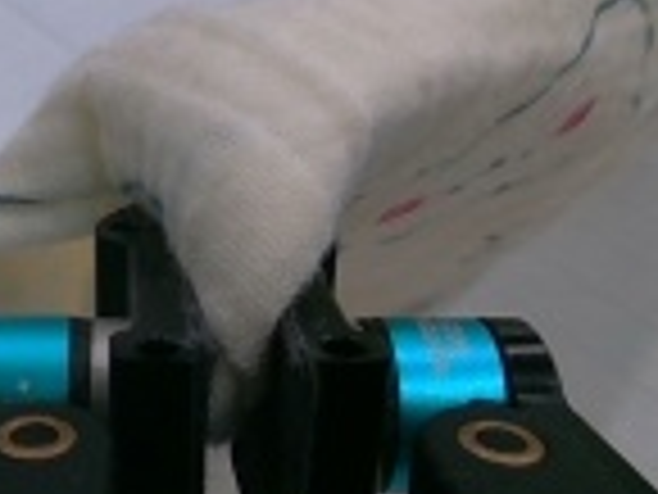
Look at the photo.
<question>I want to know how far the spot at pixel x=592, y=283 is from the camera. Give it in millimeters.</question>
<answer>269</answer>
<question>What depth would a depth sensor at the camera report for the spot at pixel x=392, y=92? Give it in millimeters.</question>
<answer>112</answer>
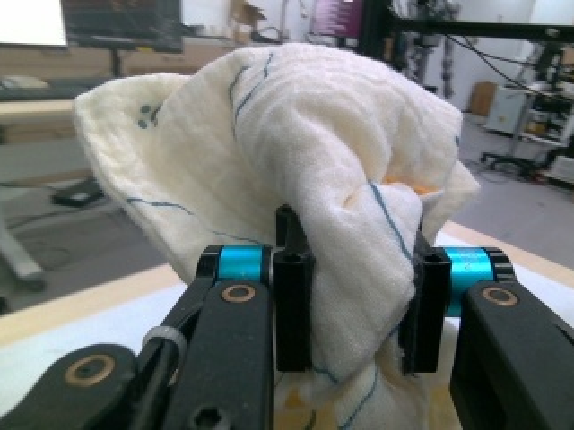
<question>I want to know how far the spot at pixel x=147, y=326 is from the camera. Give it in millimeters.</question>
<answer>389</answer>
<question>What depth would a depth sensor at the camera report for the spot at pixel x=248, y=267? Give it in millimeters.</question>
<answer>86</answer>
